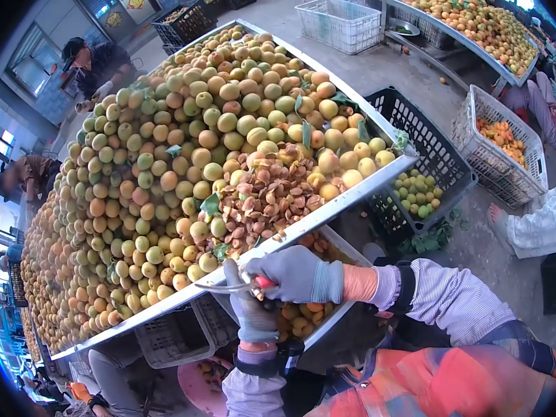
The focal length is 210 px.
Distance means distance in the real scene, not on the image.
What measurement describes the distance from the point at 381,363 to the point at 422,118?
75.8cm

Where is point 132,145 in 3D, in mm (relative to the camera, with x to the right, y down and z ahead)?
(-337, -143, 395)

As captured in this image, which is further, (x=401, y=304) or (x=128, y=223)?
(x=128, y=223)

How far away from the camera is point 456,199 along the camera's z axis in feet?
1.53

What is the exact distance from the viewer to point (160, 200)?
0.46m

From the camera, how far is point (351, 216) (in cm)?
80.7

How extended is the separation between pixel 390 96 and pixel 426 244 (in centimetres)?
61.0

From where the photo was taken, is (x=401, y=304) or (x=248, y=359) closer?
(x=401, y=304)

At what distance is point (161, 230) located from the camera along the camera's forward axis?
478 mm

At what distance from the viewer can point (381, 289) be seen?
237mm

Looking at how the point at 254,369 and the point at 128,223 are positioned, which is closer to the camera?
the point at 254,369

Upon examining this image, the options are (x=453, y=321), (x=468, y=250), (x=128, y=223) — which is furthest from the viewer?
(x=468, y=250)

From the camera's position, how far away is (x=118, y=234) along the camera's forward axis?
44.3 centimetres

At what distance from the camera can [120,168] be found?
1.389 feet

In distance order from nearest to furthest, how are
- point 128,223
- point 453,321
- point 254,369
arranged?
point 453,321 < point 254,369 < point 128,223

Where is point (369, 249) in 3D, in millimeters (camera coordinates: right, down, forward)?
(332, 151, 717)

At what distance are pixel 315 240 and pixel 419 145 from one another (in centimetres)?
57.4

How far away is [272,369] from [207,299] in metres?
0.46

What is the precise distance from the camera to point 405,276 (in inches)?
9.49

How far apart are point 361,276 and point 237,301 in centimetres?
17.5

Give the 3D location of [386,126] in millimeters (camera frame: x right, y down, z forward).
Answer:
(224, -172, 381)

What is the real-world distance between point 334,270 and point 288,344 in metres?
0.15

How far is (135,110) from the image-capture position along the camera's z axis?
1.307 ft
